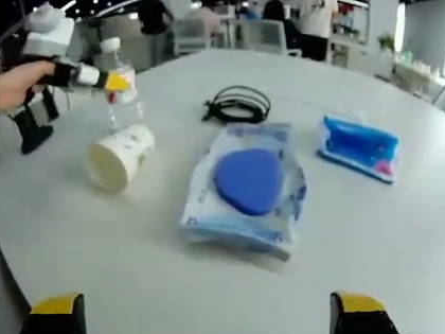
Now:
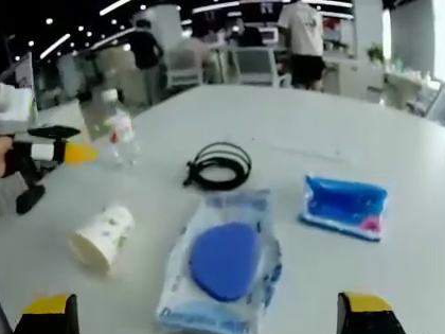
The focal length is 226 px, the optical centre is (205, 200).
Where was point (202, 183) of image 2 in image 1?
[222, 119]
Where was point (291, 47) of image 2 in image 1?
[301, 26]
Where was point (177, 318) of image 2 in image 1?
[206, 226]
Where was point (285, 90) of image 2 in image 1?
[296, 59]
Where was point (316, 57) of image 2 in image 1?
[325, 39]
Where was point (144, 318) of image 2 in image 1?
[164, 234]
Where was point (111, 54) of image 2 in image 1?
[117, 22]
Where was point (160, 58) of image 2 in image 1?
[169, 26]
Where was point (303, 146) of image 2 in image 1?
[316, 102]
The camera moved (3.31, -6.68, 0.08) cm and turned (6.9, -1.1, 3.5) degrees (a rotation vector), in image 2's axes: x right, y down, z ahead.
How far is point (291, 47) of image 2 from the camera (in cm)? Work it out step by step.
In image 1: (301, 26)
Lens distortion: too large to triangulate
Estimated depth ≈ 194.5 cm
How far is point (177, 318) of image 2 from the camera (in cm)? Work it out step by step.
In image 1: (206, 226)
Lens distortion: too large to triangulate
Estimated depth ≈ 19.3 cm
